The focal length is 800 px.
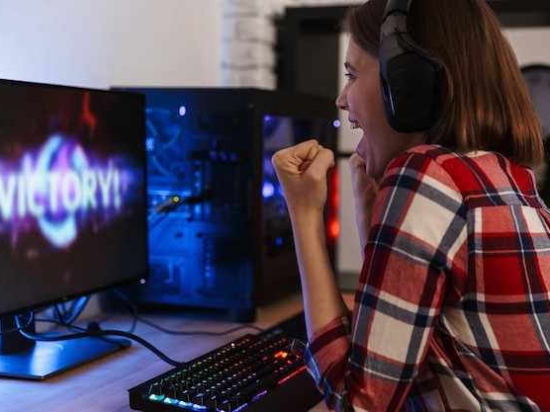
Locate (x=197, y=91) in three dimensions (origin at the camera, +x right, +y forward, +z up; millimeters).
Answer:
(-153, 1586, 226)

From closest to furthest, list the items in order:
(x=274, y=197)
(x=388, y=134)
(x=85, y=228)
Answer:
(x=388, y=134) → (x=85, y=228) → (x=274, y=197)

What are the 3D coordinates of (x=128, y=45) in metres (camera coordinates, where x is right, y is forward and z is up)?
(-0.33, 1.79, 0.36)

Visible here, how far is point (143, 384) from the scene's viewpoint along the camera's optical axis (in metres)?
1.05

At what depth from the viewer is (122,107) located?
1425 mm

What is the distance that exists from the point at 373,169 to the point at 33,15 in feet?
2.67

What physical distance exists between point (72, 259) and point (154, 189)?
0.34 metres

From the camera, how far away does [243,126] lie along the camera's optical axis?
5.12ft

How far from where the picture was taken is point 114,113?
1.40m

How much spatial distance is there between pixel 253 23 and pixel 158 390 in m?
1.30

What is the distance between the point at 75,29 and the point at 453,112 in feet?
3.20

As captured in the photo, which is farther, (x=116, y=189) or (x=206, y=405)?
(x=116, y=189)

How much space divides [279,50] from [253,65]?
14 centimetres

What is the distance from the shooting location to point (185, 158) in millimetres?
1595

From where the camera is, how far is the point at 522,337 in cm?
83

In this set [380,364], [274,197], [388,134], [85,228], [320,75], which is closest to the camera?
[380,364]

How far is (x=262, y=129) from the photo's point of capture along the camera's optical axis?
1.58m

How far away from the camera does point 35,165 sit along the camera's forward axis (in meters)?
1.22

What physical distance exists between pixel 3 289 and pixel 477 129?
2.34ft

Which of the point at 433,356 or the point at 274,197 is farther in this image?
the point at 274,197

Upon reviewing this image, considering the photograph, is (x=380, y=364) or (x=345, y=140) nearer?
(x=380, y=364)

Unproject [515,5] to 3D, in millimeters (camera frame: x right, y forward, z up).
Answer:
(589, 1955, 491)

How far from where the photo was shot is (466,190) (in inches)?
32.3
